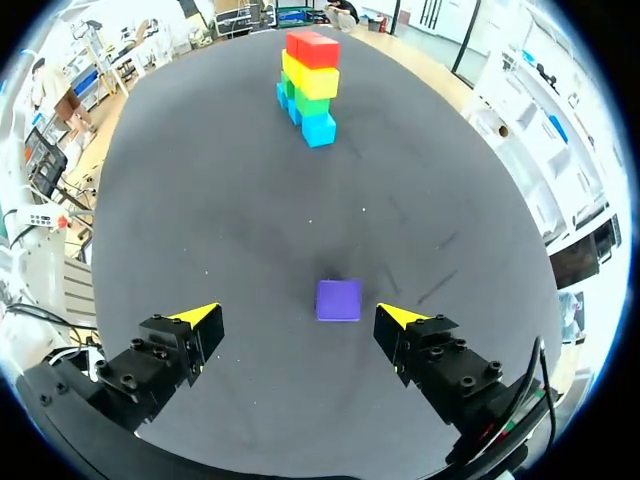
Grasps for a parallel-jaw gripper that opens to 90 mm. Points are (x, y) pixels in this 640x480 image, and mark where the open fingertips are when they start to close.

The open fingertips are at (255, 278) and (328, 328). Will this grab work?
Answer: No

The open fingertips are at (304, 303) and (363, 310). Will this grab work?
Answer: Yes

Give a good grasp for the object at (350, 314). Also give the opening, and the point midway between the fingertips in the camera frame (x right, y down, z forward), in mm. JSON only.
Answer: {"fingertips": [[301, 299], [367, 304]], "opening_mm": 55, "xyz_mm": [23, 57, 164]}

